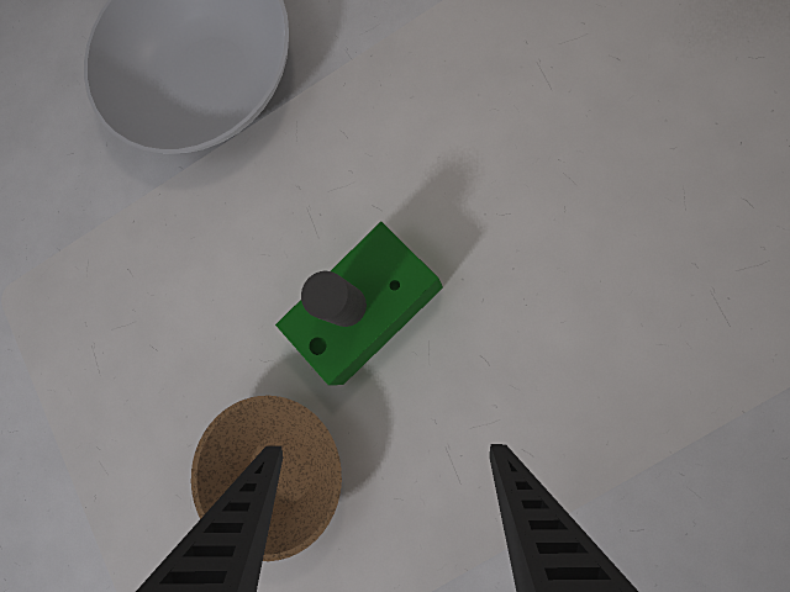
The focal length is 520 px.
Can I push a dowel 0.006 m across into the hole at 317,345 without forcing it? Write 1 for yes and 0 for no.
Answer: 1
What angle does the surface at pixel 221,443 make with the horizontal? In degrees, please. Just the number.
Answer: 52
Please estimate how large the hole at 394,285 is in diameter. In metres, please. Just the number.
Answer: 0.007
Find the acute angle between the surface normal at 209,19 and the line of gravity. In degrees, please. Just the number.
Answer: 28
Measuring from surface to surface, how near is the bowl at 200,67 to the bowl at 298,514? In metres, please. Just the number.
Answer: 0.183
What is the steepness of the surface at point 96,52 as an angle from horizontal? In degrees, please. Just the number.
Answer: 66
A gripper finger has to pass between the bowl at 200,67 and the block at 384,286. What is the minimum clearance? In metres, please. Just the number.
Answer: 0.124
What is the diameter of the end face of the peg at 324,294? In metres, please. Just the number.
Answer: 0.028
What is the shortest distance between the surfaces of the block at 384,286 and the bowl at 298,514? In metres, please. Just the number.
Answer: 0.021
